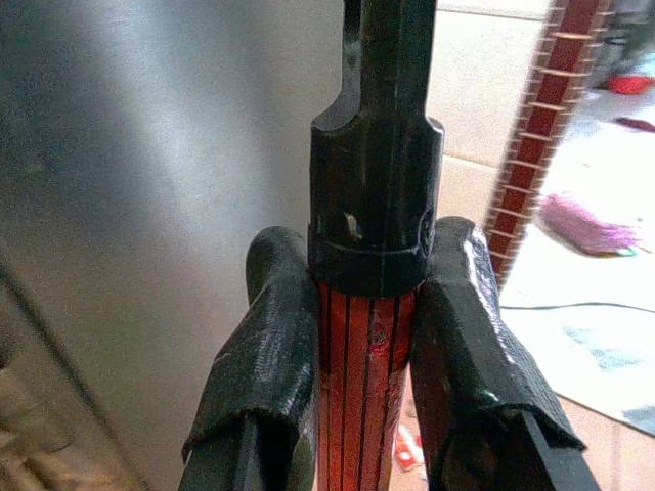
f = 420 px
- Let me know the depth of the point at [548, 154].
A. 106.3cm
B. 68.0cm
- B
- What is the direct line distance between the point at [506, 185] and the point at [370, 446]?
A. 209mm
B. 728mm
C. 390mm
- B
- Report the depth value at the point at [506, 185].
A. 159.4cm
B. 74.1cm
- B
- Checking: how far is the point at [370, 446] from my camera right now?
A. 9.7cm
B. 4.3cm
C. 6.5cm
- A
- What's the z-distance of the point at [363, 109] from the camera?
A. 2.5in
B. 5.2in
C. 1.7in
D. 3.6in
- A
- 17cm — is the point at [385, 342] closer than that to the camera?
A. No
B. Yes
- B
